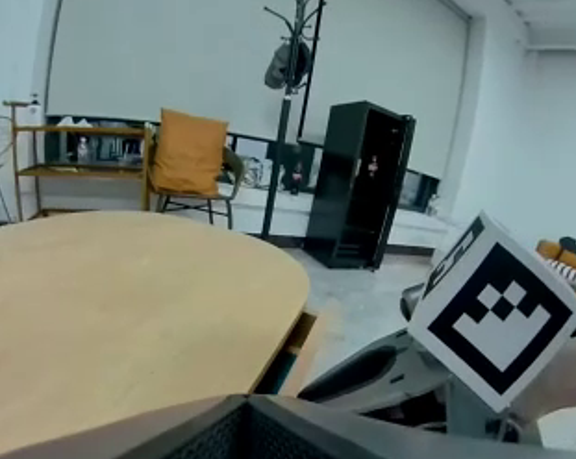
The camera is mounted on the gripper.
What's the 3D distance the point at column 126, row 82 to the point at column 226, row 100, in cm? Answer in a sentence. A string stretched from the point at column 126, row 82 to the point at column 226, row 100 would measure 66.0 cm.
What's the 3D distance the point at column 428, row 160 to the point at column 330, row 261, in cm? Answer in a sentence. A string stretched from the point at column 428, row 160 to the point at column 330, row 261 would measure 170.2 cm.
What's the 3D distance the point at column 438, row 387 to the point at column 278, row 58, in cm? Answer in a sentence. A string stretched from the point at column 438, row 387 to the point at column 278, row 58 would measure 182.2 cm.
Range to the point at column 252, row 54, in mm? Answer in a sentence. Looking through the camera, the point at column 252, row 54 is about 1790 mm away.
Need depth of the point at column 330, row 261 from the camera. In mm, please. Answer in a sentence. The point at column 330, row 261 sits 1874 mm from the camera.
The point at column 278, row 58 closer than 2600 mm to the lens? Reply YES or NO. YES.
